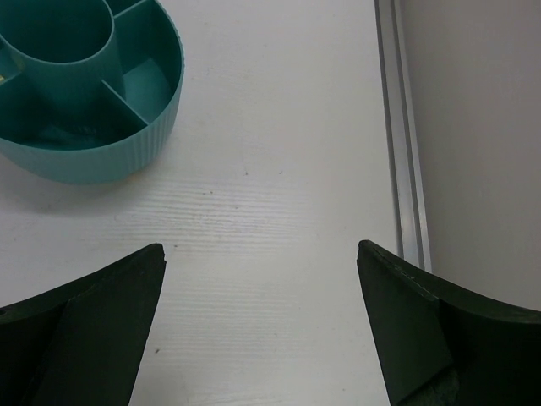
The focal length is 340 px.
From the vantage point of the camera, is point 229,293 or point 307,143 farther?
point 307,143

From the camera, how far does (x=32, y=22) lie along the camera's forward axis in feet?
0.698

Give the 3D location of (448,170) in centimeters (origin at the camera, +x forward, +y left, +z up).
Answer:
(42.3, -22.4, 4.5)

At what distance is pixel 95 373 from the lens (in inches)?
3.55

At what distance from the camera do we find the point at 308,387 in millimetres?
307

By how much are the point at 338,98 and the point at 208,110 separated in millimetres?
162

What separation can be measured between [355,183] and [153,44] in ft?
0.808

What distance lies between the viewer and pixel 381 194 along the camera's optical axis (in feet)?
1.280

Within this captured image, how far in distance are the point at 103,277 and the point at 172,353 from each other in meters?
0.206

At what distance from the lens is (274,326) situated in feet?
1.018

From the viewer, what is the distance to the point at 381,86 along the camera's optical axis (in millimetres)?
433

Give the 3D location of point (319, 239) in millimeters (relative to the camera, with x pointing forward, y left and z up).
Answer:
(349, -49, -36)

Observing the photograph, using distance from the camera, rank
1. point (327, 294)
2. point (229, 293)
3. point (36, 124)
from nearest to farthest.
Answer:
1. point (36, 124)
2. point (229, 293)
3. point (327, 294)

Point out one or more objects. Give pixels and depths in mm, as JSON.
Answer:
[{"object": "tabletop", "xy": [279, 127], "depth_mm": 365}]

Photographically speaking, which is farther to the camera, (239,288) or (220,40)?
(220,40)

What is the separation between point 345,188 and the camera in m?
0.375

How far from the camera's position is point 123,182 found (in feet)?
0.972

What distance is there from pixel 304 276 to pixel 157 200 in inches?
6.23
